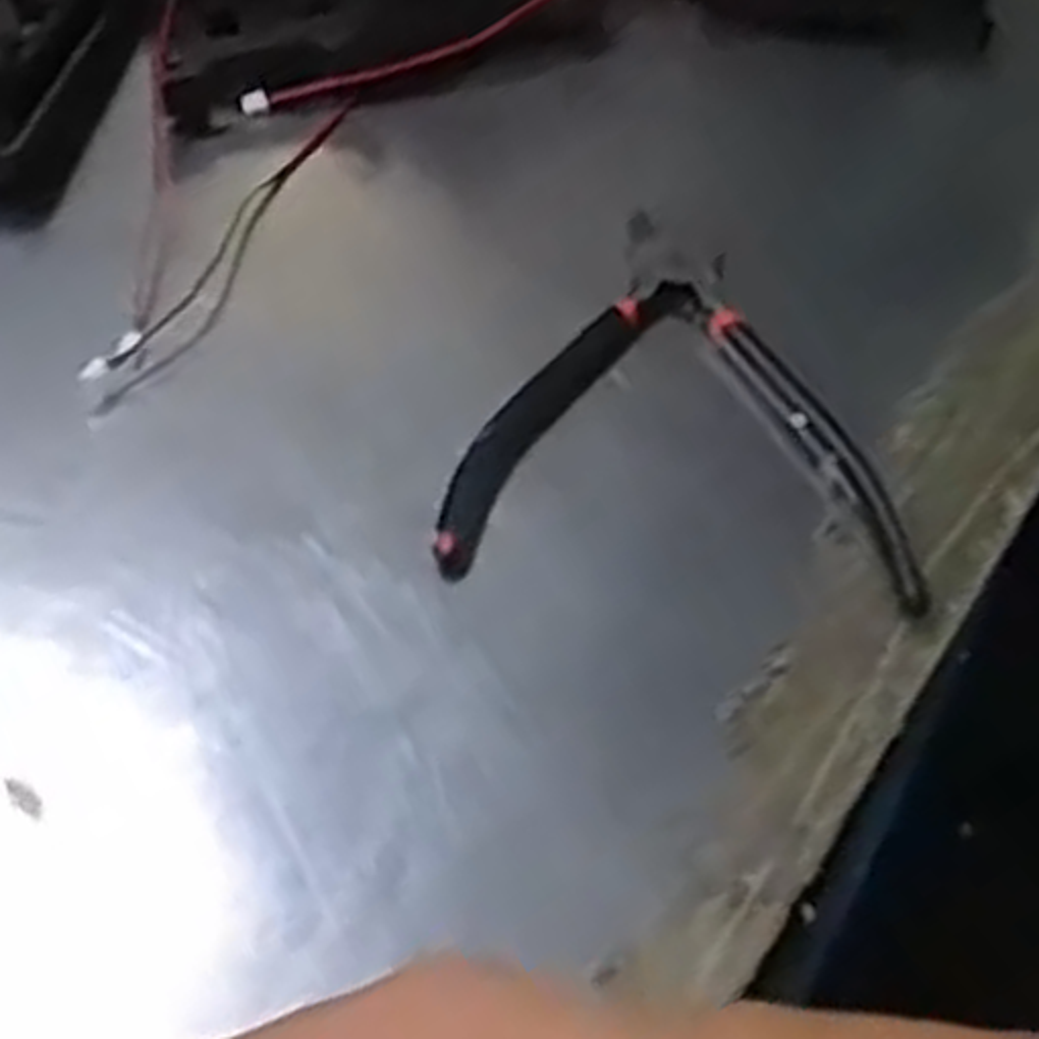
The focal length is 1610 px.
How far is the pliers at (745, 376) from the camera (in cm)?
46.8
